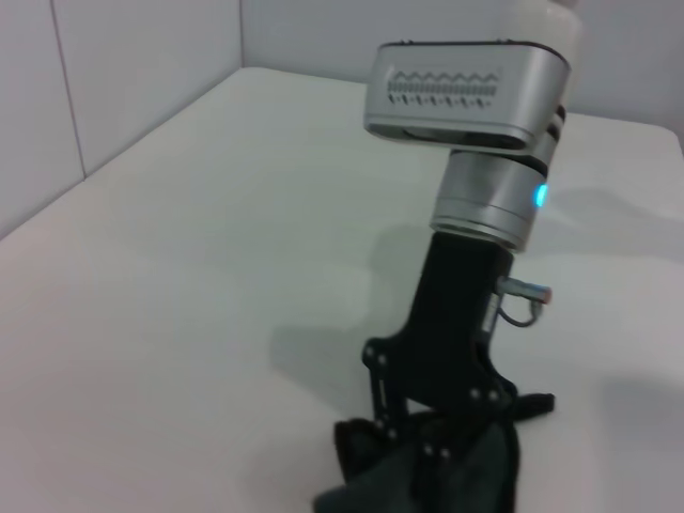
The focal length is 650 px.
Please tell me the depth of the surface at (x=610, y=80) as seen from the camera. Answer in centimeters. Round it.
84 cm

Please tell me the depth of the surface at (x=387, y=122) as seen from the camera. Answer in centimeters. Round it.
33 cm

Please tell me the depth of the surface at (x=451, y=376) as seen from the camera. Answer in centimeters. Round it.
33 cm

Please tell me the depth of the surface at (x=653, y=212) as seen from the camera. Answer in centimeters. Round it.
67 cm

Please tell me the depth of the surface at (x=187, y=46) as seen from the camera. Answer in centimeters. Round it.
79 cm

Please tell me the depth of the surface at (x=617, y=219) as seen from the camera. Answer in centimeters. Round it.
65 cm

